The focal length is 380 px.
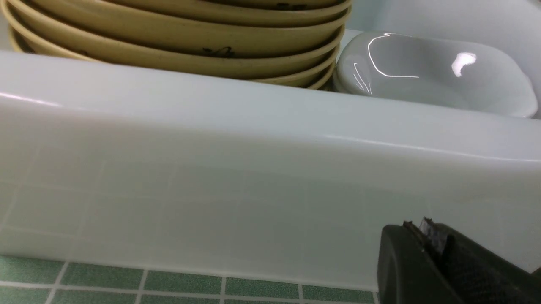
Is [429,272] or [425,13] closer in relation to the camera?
[429,272]

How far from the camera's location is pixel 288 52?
0.236 m

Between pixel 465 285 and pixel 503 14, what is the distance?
34.4 cm

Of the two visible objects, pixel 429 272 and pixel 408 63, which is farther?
pixel 408 63

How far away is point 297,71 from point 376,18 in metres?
0.458

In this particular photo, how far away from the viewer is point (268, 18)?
211 mm

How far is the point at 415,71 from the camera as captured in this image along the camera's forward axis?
0.294 metres

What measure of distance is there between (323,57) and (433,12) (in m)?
0.289

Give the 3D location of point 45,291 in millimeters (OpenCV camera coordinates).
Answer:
(-128, 76, 215)

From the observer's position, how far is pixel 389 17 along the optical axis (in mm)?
607

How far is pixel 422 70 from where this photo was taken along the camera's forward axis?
295 millimetres

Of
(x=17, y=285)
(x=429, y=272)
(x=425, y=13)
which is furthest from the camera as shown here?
(x=425, y=13)

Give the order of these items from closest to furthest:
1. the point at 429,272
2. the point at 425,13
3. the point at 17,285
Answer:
the point at 429,272
the point at 17,285
the point at 425,13

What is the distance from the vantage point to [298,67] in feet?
0.804

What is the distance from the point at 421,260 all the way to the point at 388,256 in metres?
0.014

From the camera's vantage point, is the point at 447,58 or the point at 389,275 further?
the point at 447,58

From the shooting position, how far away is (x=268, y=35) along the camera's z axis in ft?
0.716

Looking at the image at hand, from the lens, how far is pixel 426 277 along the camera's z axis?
9.0cm

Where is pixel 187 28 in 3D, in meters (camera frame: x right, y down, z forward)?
(-0.045, -0.069, 0.204)

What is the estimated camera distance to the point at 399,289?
90 mm

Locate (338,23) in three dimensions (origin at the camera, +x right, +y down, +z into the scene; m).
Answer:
(0.042, -0.085, 0.242)

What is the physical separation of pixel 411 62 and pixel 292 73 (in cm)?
10.3
